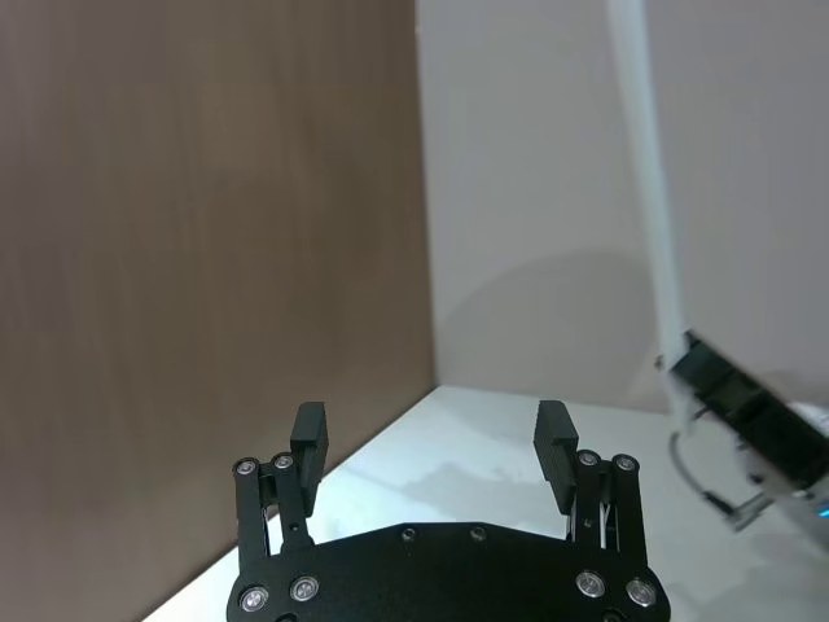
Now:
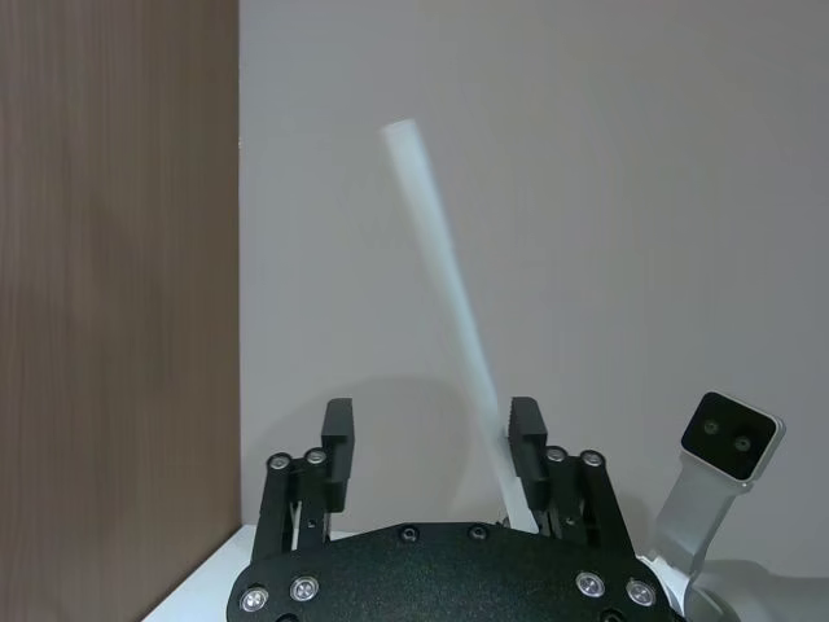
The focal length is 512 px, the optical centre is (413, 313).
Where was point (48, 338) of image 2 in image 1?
[279, 219]
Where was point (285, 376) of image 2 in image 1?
[470, 253]
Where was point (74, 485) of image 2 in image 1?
[308, 335]
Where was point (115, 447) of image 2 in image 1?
[334, 309]
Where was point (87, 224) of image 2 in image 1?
[296, 120]
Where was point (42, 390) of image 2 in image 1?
[279, 260]
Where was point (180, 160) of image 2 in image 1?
[365, 50]
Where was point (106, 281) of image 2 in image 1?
[315, 170]
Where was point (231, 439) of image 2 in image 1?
[424, 310]
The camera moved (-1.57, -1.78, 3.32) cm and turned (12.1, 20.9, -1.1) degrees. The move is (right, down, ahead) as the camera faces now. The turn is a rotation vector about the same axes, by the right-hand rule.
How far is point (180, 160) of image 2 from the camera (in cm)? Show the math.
Match in image 1: (365, 50)
Lens distortion: small
With the camera's turn undone = (365, 50) rotated by (-12.1, -20.9, 1.1) degrees = (178, 154)
Disparity in y = 154 − 160 = -6 px, too small to triangulate
Estimated depth ≈ 58.8 cm
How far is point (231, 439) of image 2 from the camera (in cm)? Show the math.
Match in image 1: (424, 310)
Lens distortion: small
With the camera's turn undone = (424, 310) rotated by (-12.1, -20.9, 1.1) degrees = (226, 422)
Disparity in y = 422 − 439 = -17 px
Pixels from centre = 422 − 313 = 109 px
Depth = (focal length × move down − pixels from centre × move ahead) / disparity = (512 × (-1.78) − 109 × 3.32) / (-17) = (-911.36 − 361.88) / (-17) = -1273.24 / (-17) = 74.9 cm
